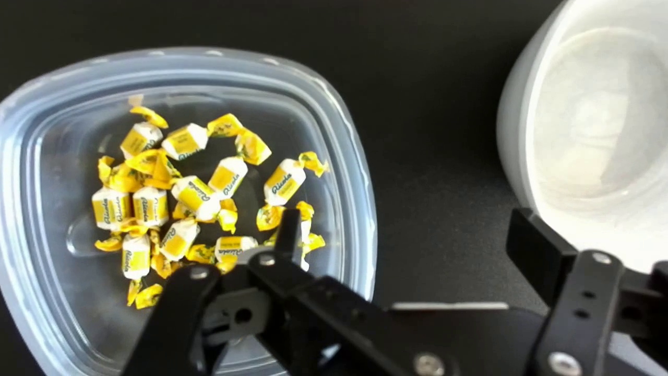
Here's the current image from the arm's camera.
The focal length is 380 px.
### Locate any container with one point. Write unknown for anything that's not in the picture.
[357, 178]

